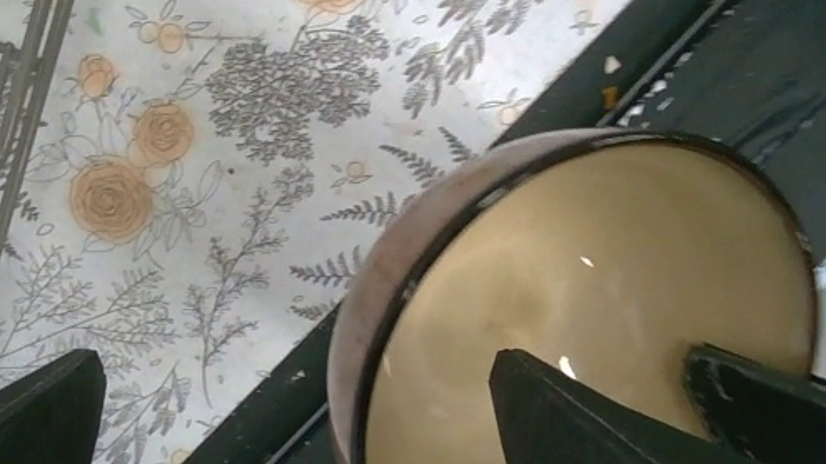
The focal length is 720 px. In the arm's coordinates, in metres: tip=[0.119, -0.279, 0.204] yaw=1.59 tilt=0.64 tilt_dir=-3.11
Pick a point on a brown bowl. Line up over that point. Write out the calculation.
Brown bowl: at (601, 251)
Going straight down, the gripper lands at: (312, 210)
Offset right in the image ≈ 0.080 m
Offset up in the image ≈ 0.011 m, after correcting for the viewing angle (in raw pixels, the point is below the landing spot)
Image right, in the arm's axes = (cos(yaw), sin(yaw)) = (cos(1.59), sin(1.59)) = (-0.019, 1.000)
Image up, in the arm's axes = (-sin(yaw), cos(yaw)) = (-1.000, -0.019)
Move = offset right * image right + offset up * image up = 0.080 * (-0.019, 1.000) + 0.011 * (-1.000, -0.019) = (-0.013, 0.080) m
Target = tip + move = (0.119, -0.279) + (-0.013, 0.080) = (0.106, -0.199) m
Length of the move = sqrt((-0.013)^2 + 0.080^2) = 0.081 m
Lined up before the move (within 0.02 m)? 0.081 >= 0.02, so no
